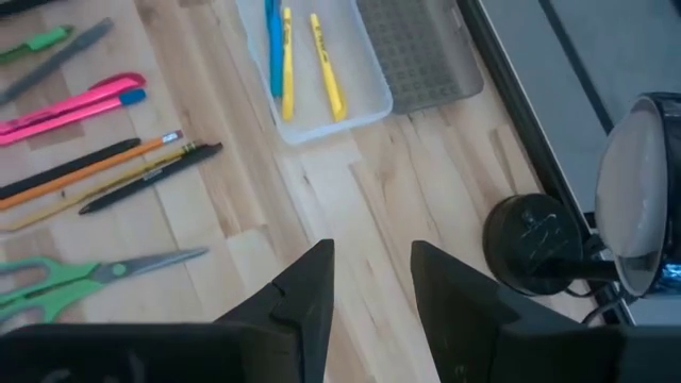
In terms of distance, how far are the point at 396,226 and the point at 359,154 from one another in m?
0.095

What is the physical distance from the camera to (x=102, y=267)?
1.049 feet

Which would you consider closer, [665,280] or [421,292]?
[421,292]

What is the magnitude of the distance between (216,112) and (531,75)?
170.4cm

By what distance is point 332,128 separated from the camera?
0.395m

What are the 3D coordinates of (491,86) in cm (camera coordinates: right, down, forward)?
(20.8, -14.8, 47.7)

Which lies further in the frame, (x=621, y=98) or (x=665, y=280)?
(x=621, y=98)

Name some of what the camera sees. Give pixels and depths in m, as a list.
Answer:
- box (314, 64): 0.414 m

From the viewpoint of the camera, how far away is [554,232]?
424 millimetres

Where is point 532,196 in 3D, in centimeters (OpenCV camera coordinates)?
(23.9, 0.4, 42.9)

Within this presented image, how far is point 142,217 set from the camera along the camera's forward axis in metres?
0.338

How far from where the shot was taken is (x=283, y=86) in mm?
390

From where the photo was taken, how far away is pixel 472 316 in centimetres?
6.7

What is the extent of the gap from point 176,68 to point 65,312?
0.857 ft

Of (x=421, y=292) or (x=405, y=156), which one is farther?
(x=405, y=156)

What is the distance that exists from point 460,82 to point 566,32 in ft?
5.794

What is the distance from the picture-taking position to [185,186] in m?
0.354

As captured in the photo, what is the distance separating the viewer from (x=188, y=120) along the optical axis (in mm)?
366
